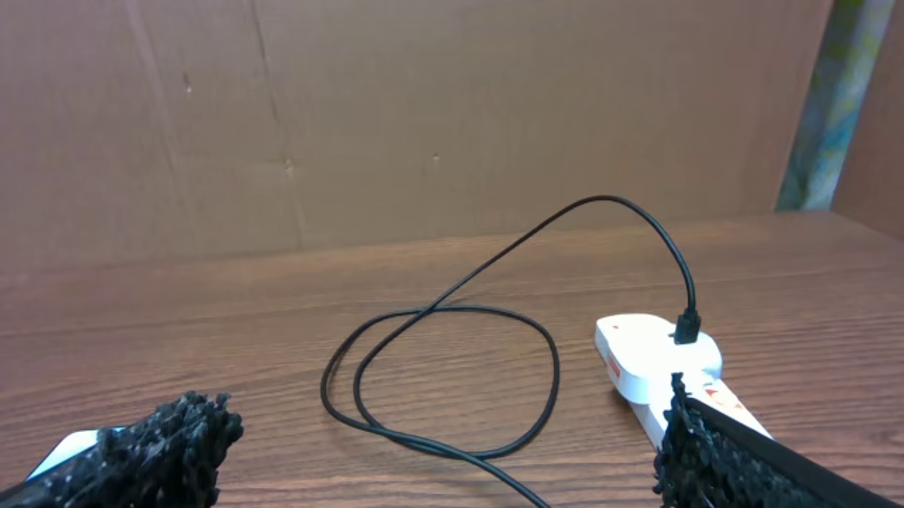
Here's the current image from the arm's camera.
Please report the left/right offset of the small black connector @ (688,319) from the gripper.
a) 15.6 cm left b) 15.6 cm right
b
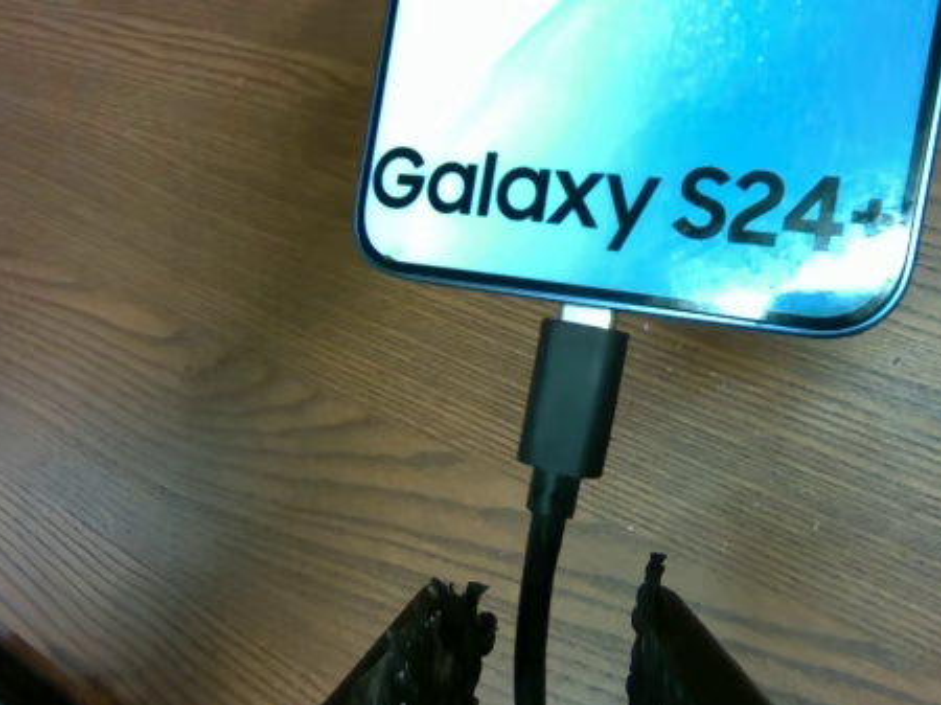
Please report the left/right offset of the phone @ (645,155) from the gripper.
1.1 cm right
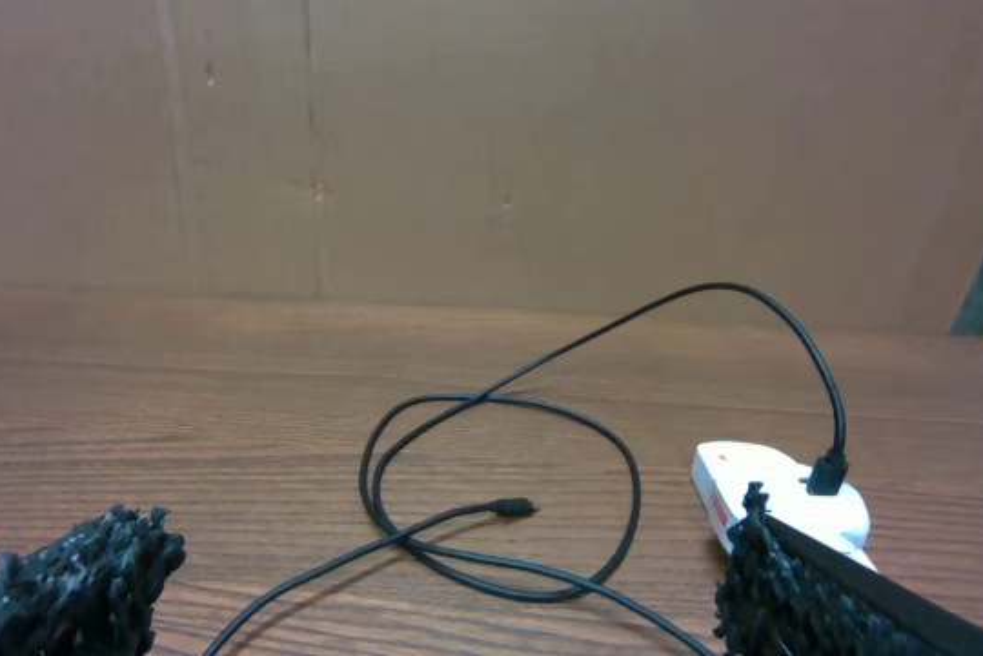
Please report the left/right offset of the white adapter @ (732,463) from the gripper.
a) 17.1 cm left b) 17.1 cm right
b
